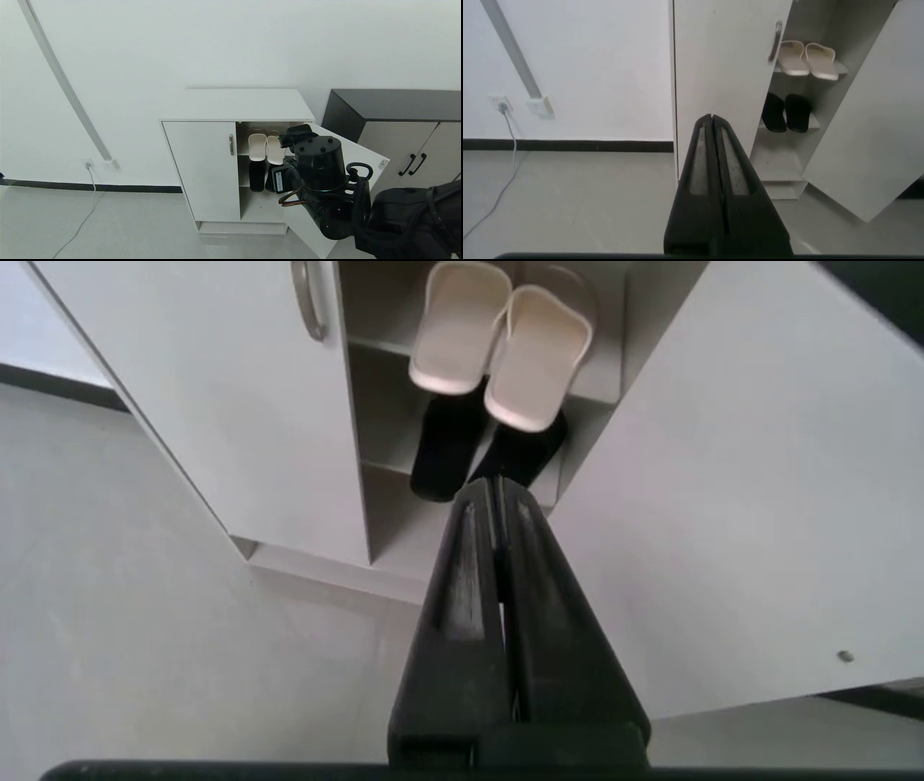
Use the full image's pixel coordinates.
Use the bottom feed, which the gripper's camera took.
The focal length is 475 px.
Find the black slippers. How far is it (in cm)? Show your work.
Position in the image: (439, 456)
Opposite edges: (422, 426), (477, 447)
Apparent size = sqrt((477 - 422)**2 + (447 - 426)**2) = 59 px
Actual size ~ 9.2 cm
Depth = focal length * actual size / apparent size = 475 * 9.2 / 59 = 74.1 cm
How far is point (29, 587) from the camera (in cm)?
93.3
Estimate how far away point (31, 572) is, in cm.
95.1
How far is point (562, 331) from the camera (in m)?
0.505
